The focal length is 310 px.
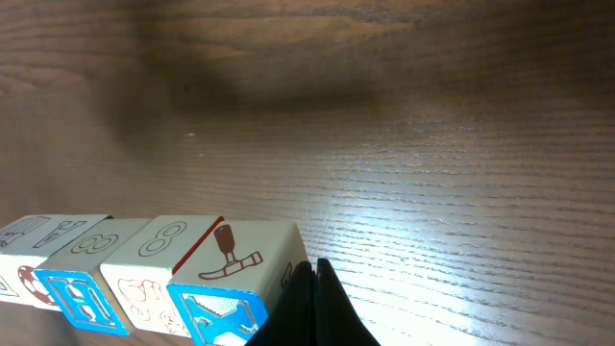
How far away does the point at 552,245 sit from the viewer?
14.7 cm

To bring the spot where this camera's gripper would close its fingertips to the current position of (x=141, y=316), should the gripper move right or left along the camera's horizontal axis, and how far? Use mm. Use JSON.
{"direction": "left", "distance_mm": 57}

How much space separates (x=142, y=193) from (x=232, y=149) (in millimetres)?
108

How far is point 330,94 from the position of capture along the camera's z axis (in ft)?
0.602

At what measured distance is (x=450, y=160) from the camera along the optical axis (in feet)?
0.527

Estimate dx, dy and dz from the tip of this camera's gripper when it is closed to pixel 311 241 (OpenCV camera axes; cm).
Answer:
(0.5, 1.1, 11.0)

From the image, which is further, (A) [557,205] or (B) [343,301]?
(A) [557,205]

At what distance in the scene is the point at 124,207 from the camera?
28.5 centimetres

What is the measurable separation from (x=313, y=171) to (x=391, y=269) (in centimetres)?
7.5

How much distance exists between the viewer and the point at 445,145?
16.0 cm

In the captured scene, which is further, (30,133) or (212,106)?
(30,133)

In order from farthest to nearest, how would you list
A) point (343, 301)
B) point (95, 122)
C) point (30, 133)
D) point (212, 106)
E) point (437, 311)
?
point (30, 133) → point (95, 122) → point (212, 106) → point (437, 311) → point (343, 301)

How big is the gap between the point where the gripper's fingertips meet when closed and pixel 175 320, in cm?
4.5

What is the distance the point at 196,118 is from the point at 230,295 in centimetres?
17.5

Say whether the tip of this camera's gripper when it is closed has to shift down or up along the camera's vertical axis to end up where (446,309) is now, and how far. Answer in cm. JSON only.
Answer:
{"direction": "down", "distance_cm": 4.3}

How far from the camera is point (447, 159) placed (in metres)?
0.161

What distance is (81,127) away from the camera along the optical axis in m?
0.296

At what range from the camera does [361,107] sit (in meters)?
0.176

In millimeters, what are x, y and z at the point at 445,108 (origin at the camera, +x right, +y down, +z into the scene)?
(71, -32, 158)

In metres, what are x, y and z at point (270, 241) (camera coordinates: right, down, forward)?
(-0.011, 0.022, 0.099)

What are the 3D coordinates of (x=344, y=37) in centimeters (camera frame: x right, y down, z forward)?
(2.2, -7.5, 17.5)

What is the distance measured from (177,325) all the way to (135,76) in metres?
0.220

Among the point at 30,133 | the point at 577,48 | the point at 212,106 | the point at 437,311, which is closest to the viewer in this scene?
the point at 577,48

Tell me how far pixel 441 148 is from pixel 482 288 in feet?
0.254

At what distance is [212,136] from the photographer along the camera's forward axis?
0.744 ft

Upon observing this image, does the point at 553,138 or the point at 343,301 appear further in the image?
the point at 553,138

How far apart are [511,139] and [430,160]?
37 mm
